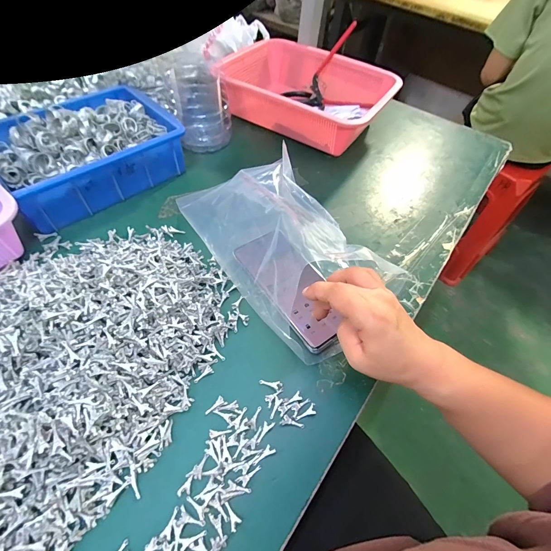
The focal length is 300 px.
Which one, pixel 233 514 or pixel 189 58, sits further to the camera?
pixel 189 58

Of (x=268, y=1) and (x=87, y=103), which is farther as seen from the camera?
(x=268, y=1)

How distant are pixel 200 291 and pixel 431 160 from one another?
18.34 inches

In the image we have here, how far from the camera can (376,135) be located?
0.58 m

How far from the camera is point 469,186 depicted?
501 millimetres

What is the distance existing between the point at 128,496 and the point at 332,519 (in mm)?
218

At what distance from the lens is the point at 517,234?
56.38 inches

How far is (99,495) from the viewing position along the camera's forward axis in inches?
9.36

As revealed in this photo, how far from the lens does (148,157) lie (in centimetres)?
42.4

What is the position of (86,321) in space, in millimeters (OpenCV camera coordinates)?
(-175, 43, 279)

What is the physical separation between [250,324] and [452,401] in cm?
20.3

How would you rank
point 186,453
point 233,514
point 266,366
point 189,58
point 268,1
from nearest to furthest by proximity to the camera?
point 233,514, point 186,453, point 266,366, point 189,58, point 268,1

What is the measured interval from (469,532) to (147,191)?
3.806 feet

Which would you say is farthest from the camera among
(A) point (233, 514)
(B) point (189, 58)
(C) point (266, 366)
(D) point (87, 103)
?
(B) point (189, 58)

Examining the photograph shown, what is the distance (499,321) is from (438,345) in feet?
3.98

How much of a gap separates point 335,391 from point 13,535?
10.83 inches

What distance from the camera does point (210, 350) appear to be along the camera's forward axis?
1.024ft

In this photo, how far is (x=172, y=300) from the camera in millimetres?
307

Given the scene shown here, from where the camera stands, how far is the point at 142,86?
0.50 m

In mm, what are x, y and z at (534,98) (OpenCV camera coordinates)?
(706, -483, 819)

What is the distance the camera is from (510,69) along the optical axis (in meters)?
0.82

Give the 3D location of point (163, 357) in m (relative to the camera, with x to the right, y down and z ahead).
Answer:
(-0.105, 0.077, 0.284)

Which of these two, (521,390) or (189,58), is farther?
(189,58)
